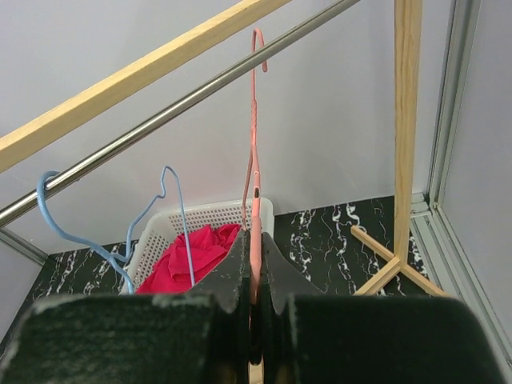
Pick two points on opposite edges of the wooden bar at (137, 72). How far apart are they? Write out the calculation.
True span ≈ 1.6 cm
Edges: (132, 63), (145, 86)
Apparent span = √((145 − 132)² + (86 − 63)²) = 26 px
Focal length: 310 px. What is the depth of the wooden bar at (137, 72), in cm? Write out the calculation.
Depth = focal length × true span / apparent span = 310 × 1.6 / 26 = 19.1 cm
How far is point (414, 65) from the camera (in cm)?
33.9
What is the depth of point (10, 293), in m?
0.913
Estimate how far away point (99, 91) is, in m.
0.189
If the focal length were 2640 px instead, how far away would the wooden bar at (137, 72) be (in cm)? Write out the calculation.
Depth = focal length × true span / apparent span = 2640 × 1.6 / 26 = 162.5 cm
